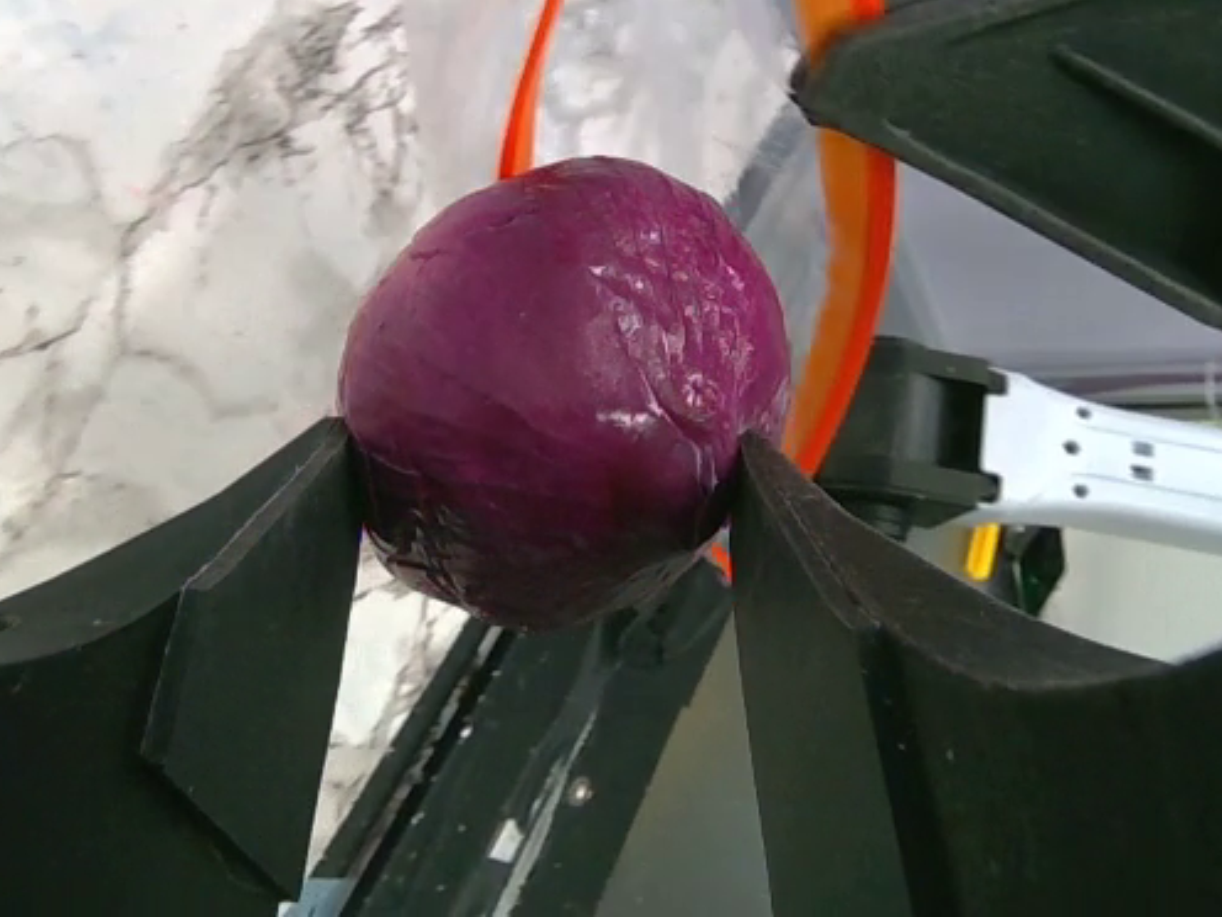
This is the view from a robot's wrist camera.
- What's the grasp width for the purple toy cabbage at (562, 383) (metres)?
- 0.065 m.
- please estimate depth for the purple toy cabbage at (562, 383)
Measure in metres.
- 0.125 m.
